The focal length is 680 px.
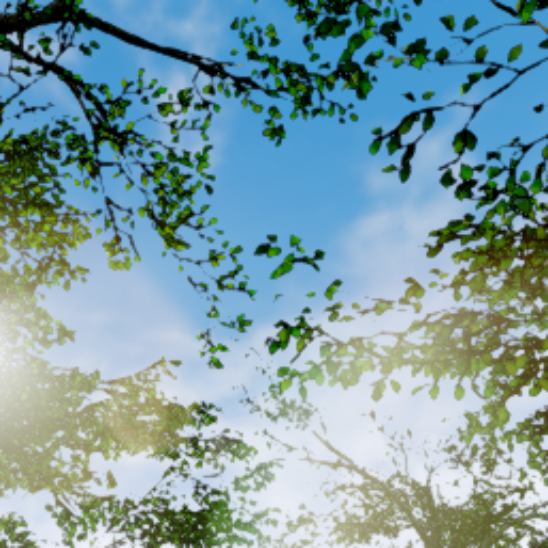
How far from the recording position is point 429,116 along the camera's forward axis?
473 cm

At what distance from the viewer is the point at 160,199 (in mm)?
17695

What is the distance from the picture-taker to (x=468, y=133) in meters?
4.79

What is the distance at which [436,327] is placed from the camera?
17.7 ft

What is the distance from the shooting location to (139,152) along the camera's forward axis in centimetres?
1634
